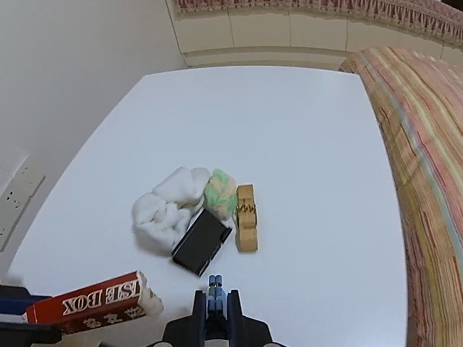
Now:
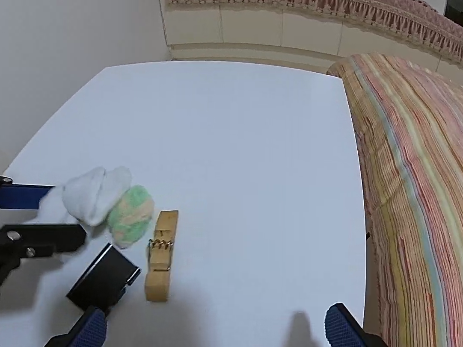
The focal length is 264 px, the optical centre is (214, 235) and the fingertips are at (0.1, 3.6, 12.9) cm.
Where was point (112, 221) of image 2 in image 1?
[211, 196]
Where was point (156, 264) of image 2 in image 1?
[245, 223]
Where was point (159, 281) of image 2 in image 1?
[250, 236]
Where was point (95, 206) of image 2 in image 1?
[195, 186]
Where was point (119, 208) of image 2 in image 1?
[214, 186]
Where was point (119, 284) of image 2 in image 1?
[216, 241]
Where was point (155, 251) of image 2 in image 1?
[242, 214]
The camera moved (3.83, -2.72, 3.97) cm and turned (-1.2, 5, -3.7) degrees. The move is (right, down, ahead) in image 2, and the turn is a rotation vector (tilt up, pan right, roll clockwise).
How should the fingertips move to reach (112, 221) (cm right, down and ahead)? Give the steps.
Match in image 1: (211, 196)
Lens distortion: small
Corrected for the turn = (211, 196) rotated by (1.2, -5, 3.7) degrees = (191, 189)
Parallax in x = 191 - 112 = 79 px
Pixels from centre = 191 - 214 = -23 px
Depth = (focal length · move right - pixels from centre · move ahead) / parallax = (264 · 3.83 - (-23) · 3.97) / 79 = (1011.12 - (-91.31)) / 79 = 1102.43 / 79 = 14.0 cm
Right of the camera ≈ -5.7 cm
Down from the camera ≈ -0.8 cm
From the fingertips = (right, down, depth) - fingertips = (-5.7, -0.8, 14.0) - (0.1, 3.6, 12.9) = (-5.8, -4.4, 1.1) cm
Between the fingers? no
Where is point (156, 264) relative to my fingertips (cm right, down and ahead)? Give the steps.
Match in image 1: (245, 223)
Lens distortion: small
Corrected for the turn = (245, 223) rotated by (1.2, -5, 3.7) degrees = (223, 219)
Parallax in x = 223 - 156 = 67 px
Pixels from centre = 223 - 214 = 9 px
Depth = (focal length · move right - pixels from centre · move ahead) / parallax = (264 · 3.83 - 9 · 3.97) / 67 = (1011.12 - 35.73) / 67 = 975.39 / 67 = 14.6 cm
Right of the camera = (x - centre x) · depth / focal length = (156 - 214) · 14.6 / 264 = -3.2 cm
Down from the camera = (y - centre y) · depth / focal length = (264 - 235) · 14.6 / 264 = 1.6 cm
From the fingertips = (right, down, depth) - fingertips = (-3.2, 1.6, 14.6) - (0.1, 3.6, 12.9) = (-3.3, -2.0, 1.7) cm
Between the fingers? no
